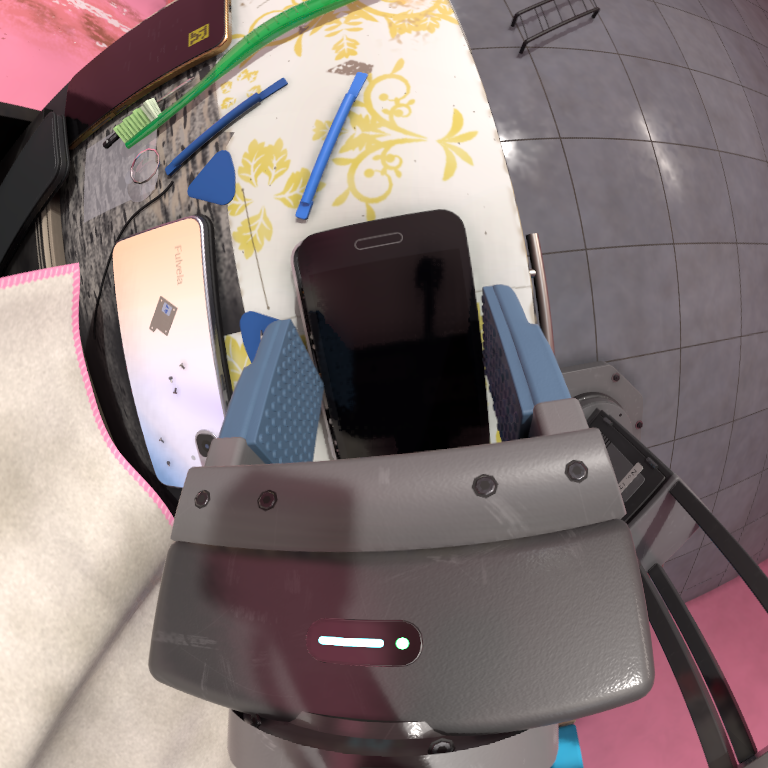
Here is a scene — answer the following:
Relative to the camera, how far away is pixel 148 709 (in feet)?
0.357

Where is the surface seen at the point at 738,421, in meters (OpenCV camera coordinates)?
(1.250, 0.132, 0.799)

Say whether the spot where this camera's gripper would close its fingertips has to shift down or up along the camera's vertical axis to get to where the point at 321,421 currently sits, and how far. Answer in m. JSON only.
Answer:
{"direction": "down", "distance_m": 0.036}

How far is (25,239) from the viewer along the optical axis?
162 millimetres

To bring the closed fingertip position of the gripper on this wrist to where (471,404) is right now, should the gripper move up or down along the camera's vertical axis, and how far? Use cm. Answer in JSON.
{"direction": "down", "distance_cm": 2.4}

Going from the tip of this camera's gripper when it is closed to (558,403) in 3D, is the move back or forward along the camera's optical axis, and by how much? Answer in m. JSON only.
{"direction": "back", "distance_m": 0.057}

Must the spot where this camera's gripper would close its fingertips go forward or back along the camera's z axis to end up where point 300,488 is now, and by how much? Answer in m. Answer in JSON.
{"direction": "back", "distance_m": 0.062}

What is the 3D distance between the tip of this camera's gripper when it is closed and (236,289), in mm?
94

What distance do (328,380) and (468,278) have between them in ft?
0.228

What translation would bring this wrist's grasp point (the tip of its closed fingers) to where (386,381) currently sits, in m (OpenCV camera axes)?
(-0.002, 0.015, 0.012)

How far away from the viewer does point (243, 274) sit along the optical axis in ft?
0.543

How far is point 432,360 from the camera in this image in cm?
13.8

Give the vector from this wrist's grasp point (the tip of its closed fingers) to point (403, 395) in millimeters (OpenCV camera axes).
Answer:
(4, 21, 13)

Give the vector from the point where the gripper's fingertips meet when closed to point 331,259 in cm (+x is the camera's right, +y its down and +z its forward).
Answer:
(-2.4, -3.2, 0.1)

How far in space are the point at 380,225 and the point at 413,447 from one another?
0.301 ft

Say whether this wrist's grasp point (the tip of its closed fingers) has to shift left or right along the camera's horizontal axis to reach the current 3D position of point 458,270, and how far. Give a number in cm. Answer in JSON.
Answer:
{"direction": "right", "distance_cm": 2.4}

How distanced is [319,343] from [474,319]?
0.062 meters

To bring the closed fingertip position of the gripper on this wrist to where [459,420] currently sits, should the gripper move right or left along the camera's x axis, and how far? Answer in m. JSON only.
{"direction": "right", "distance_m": 0.028}

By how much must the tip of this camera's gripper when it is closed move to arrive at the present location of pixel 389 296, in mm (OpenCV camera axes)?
(-1, -17, 2)

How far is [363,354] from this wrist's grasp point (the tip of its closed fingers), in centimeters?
1.6
